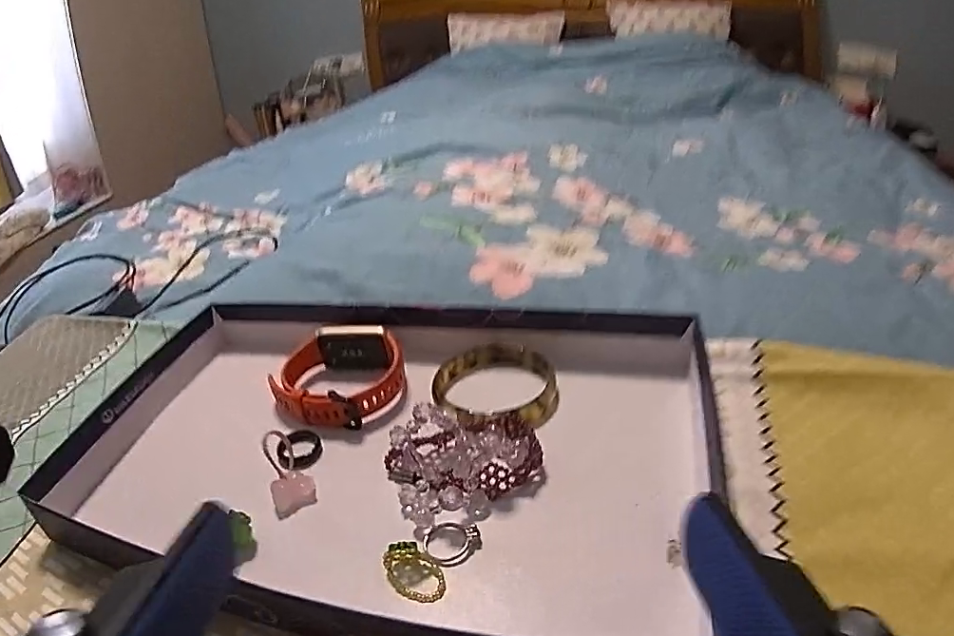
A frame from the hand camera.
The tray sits 193 mm from the camera.
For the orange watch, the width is 69 mm.
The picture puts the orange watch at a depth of 323 mm.
